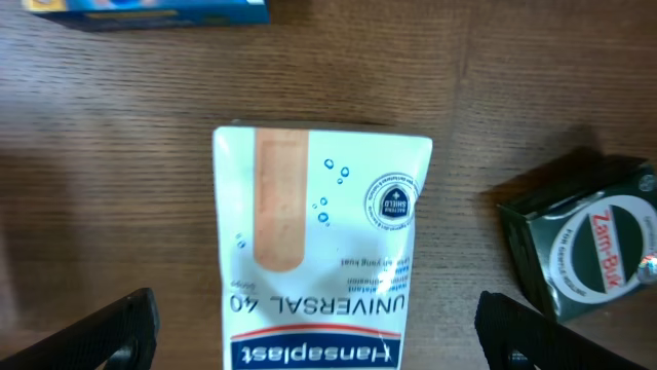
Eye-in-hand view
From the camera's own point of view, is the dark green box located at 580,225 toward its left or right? Right
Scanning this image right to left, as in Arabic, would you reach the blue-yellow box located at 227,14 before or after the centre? After
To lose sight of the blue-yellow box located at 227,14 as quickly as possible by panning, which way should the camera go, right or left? Right
